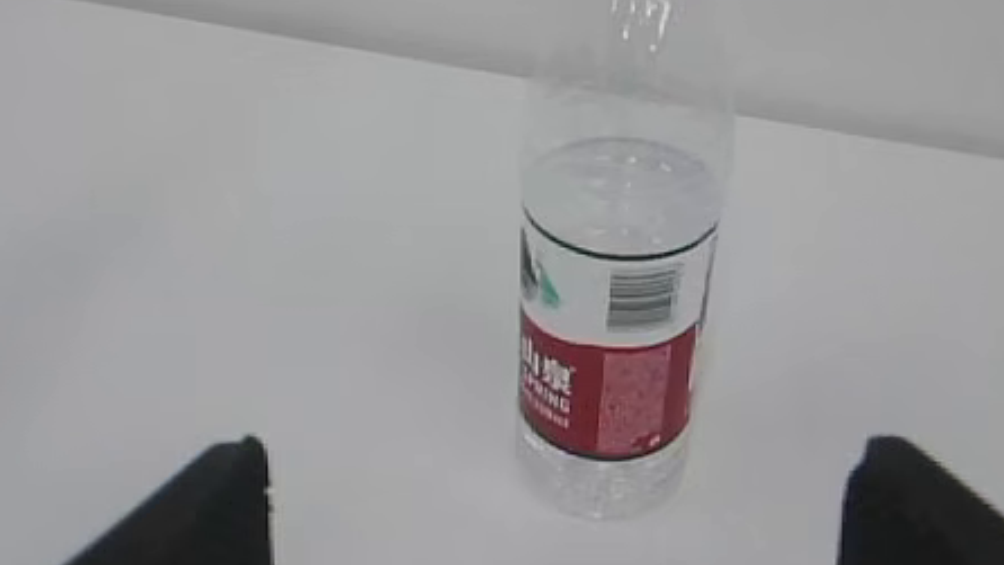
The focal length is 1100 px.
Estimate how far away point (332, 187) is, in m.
0.554
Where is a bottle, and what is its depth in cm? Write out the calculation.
Position in the image: (629, 97)
Edge pixels: (521, 187), (721, 202)
Size in the image = √((721 − 521)² + (202 − 187)²) = 201 px
True size ≈ 5.9 cm
Depth = focal length × true size / size in the image = 1100 × 5.9 / 201 = 32.3 cm
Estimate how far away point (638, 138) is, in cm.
30.6
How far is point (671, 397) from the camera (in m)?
0.365
